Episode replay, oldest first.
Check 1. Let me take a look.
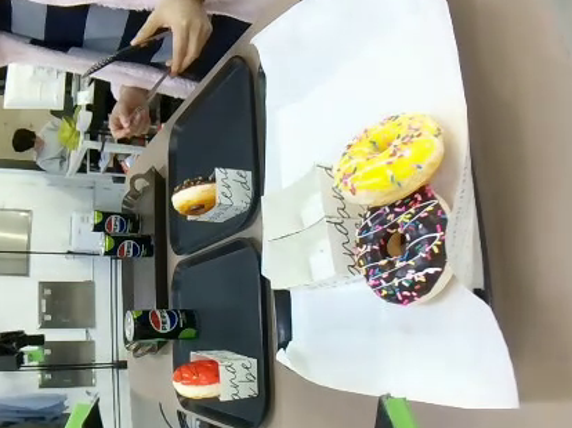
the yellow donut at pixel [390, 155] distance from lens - 359 mm
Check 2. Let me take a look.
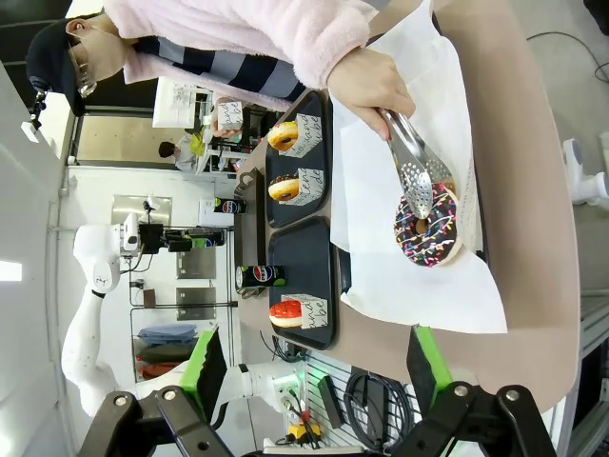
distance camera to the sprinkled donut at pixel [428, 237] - 345 mm
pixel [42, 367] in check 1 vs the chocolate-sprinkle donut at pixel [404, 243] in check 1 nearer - the chocolate-sprinkle donut at pixel [404, 243] in check 1
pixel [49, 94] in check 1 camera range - 2768 mm
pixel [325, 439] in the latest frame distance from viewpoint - 844 mm
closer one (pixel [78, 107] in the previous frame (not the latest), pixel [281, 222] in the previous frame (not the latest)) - pixel [281, 222] in the previous frame (not the latest)
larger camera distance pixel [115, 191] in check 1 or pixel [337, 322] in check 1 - pixel [115, 191] in check 1
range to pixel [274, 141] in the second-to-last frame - 580 mm
